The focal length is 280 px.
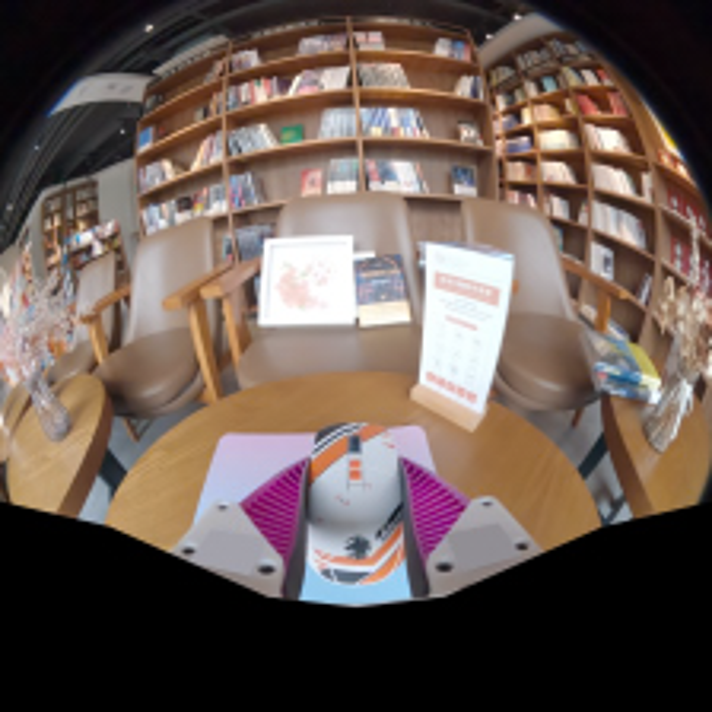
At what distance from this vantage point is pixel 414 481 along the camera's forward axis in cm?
12.1

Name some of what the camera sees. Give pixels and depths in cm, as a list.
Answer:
- display board (309, 281): 82.5 cm
- pale lavender mouse mat (255, 459): 30.1 cm
- round wooden table (526, 446): 29.1 cm

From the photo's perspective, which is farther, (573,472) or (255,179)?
(255,179)

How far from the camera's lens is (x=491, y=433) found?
31.8cm

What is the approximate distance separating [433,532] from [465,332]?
0.834 feet

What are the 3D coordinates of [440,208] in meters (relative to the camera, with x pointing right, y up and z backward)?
(0.595, 1.042, -1.717)

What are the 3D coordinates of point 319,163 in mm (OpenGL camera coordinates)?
(-255, 1320, -1577)

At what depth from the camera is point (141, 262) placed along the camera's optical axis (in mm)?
832

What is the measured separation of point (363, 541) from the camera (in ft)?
0.396

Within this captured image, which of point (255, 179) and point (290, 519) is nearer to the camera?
point (290, 519)

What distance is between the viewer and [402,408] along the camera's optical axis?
370 millimetres

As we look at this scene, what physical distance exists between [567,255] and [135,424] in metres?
3.568

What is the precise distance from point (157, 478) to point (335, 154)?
1.993 m

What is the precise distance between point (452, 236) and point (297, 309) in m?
1.538

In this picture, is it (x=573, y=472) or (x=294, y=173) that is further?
(x=294, y=173)

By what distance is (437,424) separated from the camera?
0.341m

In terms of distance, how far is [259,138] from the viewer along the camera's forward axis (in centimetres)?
123.2

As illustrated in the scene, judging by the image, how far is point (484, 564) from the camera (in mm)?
58
